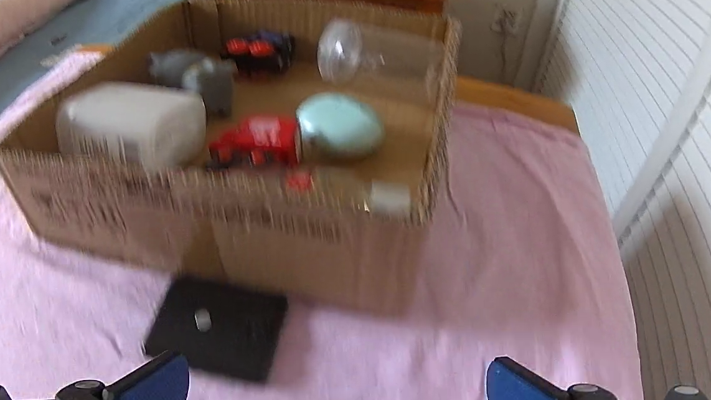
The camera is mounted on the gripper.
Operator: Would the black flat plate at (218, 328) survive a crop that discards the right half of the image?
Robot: yes
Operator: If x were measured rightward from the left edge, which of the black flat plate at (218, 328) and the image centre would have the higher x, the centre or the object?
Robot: the centre
